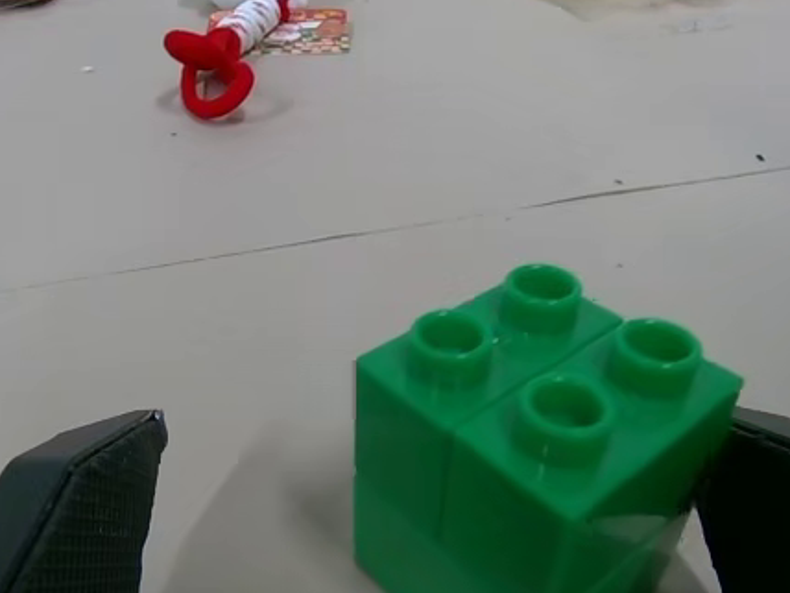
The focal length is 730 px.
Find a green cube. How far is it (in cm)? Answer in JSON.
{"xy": [541, 471], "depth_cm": 6.9}
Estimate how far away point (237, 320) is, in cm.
15.0
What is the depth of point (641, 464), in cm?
6.9
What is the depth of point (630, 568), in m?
0.083
